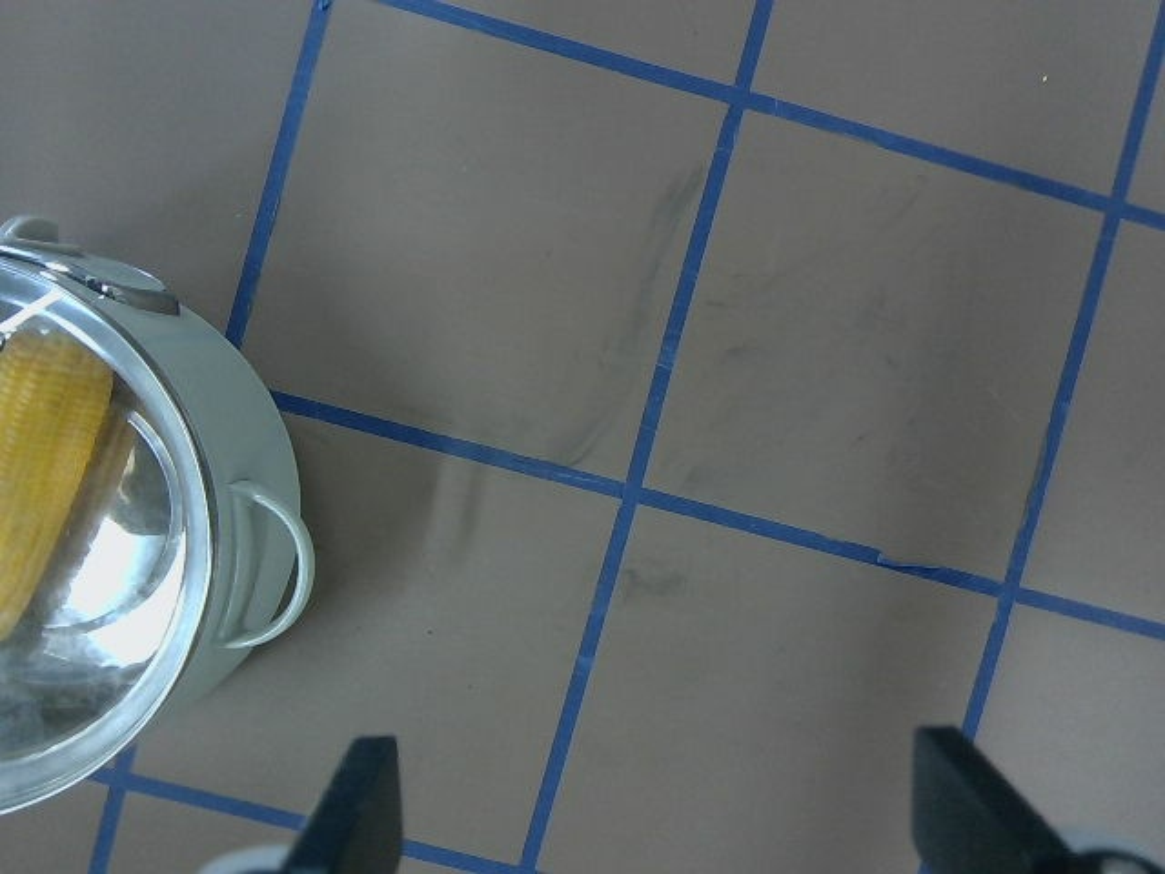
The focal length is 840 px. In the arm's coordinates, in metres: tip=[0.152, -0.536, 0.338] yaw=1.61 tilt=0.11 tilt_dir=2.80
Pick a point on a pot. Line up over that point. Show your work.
Pot: pixel (188, 505)
Going straight down, the gripper lands at: (586, 542)
Gap right in the picture ≈ -0.173 m
Gap up in the picture ≈ 0.035 m
Picture right, in the arm's axes = (cos(yaw), sin(yaw)) = (cos(1.61), sin(1.61)) = (-0.039, 0.999)
Picture up, in the arm's axes = (-sin(yaw), cos(yaw)) = (-0.999, -0.039)
Move = gap right * picture right + gap up * picture up = -0.173 * (-0.039, 0.999) + 0.035 * (-0.999, -0.039) = (-0.028, -0.174) m
New position = tip + move = (0.152, -0.536) + (-0.028, -0.174) = (0.124, -0.710) m
Distance to move = sqrt((-0.028)^2 + (-0.174)^2) = 0.176 m
Already lined up (within 0.02 m)? 0.176 >= 0.02, so no
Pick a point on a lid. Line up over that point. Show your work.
Lid: pixel (102, 483)
Going straight down, the gripper lands at: (586, 542)
Gap right in the picture ≈ -0.247 m
Gap up in the picture ≈ 0.042 m
Picture right, in the arm's axes = (cos(yaw), sin(yaw)) = (cos(1.61), sin(1.61)) = (-0.039, 0.999)
Picture up, in the arm's axes = (-sin(yaw), cos(yaw)) = (-0.999, -0.039)
Move = gap right * picture right + gap up * picture up = -0.247 * (-0.039, 0.999) + 0.042 * (-0.999, -0.039) = (-0.032, -0.248) m
New position = tip + move = (0.152, -0.536) + (-0.032, -0.248) = (0.120, -0.784) m
Distance to move = sqrt((-0.032)^2 + (-0.248)^2) = 0.250 m
Already lined up (within 0.02 m)? 0.250 >= 0.02, so no
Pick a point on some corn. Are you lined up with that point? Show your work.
Corn: pixel (55, 383)
Going straight down, the gripper lands at: (586, 542)
Gap right in the picture ≈ -0.249 m
Gap up in the picture ≈ 0.090 m
Picture right, in the arm's axes = (cos(yaw), sin(yaw)) = (cos(1.61), sin(1.61)) = (-0.039, 0.999)
Picture up, in the arm's axes = (-sin(yaw), cos(yaw)) = (-0.999, -0.039)
Move = gap right * picture right + gap up * picture up = -0.249 * (-0.039, 0.999) + 0.090 * (-0.999, -0.039) = (-0.080, -0.252) m
New position = tip + move = (0.152, -0.536) + (-0.080, -0.252) = (0.072, -0.788) m
Distance to move = sqrt((-0.080)^2 + (-0.252)^2) = 0.264 m
Lined up (within 0.02 m)? 0.264 >= 0.02, so no
